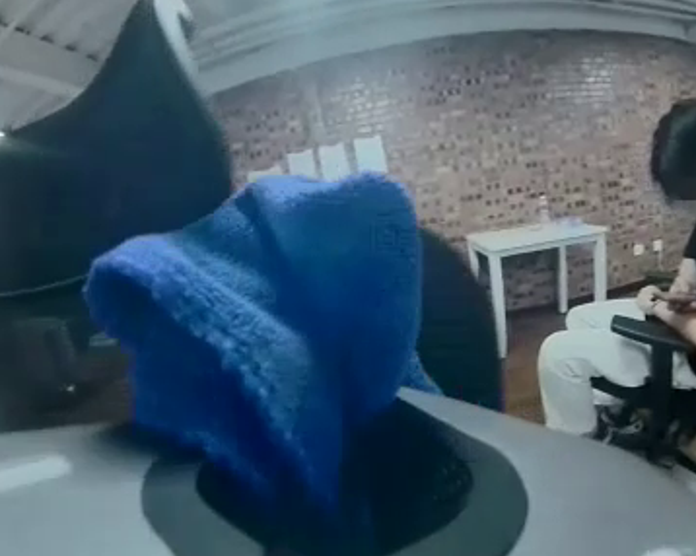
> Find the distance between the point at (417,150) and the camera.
207.8 cm
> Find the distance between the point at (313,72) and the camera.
202.9 cm
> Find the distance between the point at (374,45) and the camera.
187.4 cm
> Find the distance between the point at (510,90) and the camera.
184.5 cm
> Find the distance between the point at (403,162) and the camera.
211.6 cm
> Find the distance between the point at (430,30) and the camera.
176.7 cm
